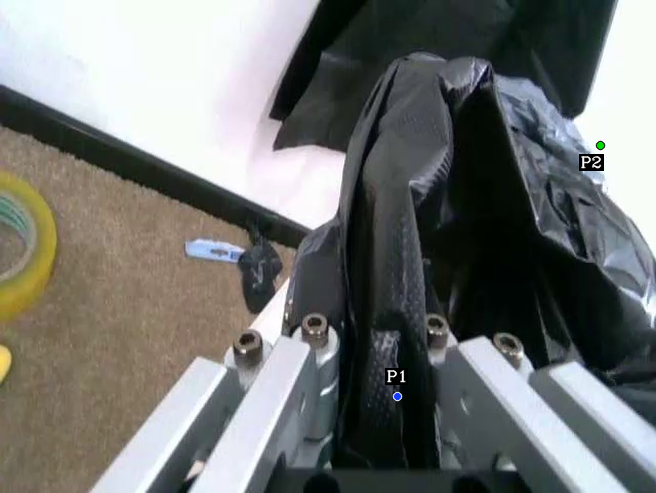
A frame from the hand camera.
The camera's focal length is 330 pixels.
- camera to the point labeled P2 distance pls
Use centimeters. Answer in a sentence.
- The camera sees the point labeled P2 at a depth of 52 cm.
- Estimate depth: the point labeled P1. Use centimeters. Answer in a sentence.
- In camera coordinates, the point labeled P1 has a depth of 9 cm.
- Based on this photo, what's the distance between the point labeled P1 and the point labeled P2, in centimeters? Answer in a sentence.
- The point labeled P2 lies at a distance from the point labeled P1 of about 62 cm.
